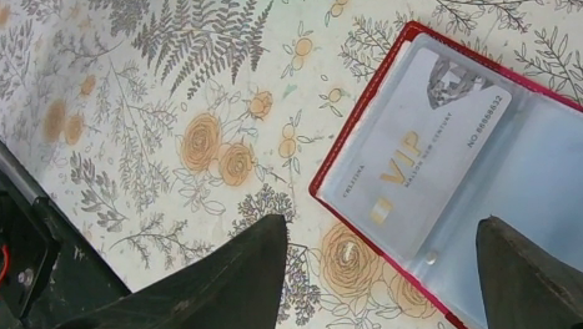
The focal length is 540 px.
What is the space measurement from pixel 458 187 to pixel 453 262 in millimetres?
32

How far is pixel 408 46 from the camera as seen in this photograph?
0.858 feet

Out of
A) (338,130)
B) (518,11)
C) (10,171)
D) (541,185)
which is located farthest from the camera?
(10,171)

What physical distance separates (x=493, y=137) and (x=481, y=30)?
0.058 meters

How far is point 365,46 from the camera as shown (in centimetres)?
28.8

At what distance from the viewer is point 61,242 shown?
46.7 centimetres

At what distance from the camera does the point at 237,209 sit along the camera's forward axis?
0.332 meters

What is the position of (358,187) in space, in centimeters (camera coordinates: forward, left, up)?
(25.7, -3.3, -1.1)

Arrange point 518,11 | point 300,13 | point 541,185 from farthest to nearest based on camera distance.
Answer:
point 300,13
point 518,11
point 541,185

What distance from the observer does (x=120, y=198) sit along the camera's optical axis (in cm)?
42.3

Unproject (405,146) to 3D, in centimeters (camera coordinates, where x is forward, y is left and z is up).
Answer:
(24.4, -5.3, 0.8)

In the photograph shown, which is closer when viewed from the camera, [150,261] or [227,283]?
[227,283]

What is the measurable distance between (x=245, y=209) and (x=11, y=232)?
279 millimetres

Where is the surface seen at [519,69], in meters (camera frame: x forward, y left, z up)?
(0.225, -0.100, 0.042)

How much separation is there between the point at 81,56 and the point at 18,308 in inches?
8.57

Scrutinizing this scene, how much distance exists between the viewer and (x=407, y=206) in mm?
238

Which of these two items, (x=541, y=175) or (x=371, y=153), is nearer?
(x=541, y=175)

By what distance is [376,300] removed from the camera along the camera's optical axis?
253mm

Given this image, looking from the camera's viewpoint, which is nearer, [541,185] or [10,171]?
[541,185]

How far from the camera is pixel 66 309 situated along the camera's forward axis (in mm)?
441

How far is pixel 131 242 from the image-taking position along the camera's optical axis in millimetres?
402

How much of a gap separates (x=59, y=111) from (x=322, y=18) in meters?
0.305

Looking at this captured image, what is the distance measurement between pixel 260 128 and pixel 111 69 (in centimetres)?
19.5
